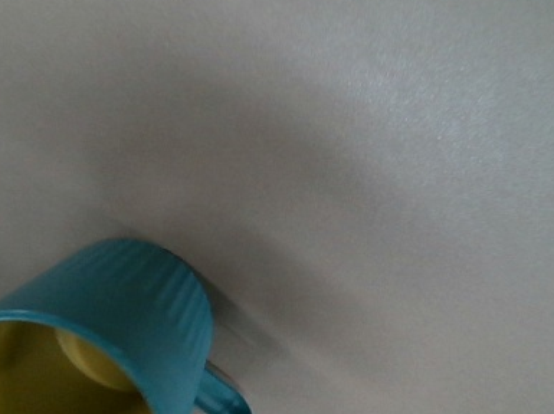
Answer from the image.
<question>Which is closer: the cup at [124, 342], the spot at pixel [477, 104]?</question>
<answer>The cup at [124, 342]</answer>
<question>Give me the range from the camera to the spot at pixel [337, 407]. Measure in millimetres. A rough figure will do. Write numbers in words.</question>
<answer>Two hundred forty-five millimetres</answer>
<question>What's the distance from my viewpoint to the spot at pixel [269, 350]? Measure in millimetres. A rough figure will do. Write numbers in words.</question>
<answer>Two hundred forty-one millimetres</answer>
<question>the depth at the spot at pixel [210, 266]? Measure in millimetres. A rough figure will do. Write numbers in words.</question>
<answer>Two hundred thirty-six millimetres</answer>
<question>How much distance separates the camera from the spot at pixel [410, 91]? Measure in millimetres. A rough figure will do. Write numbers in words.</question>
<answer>Two hundred eighteen millimetres</answer>
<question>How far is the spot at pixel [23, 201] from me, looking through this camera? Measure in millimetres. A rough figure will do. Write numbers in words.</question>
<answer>Two hundred thirty-four millimetres</answer>
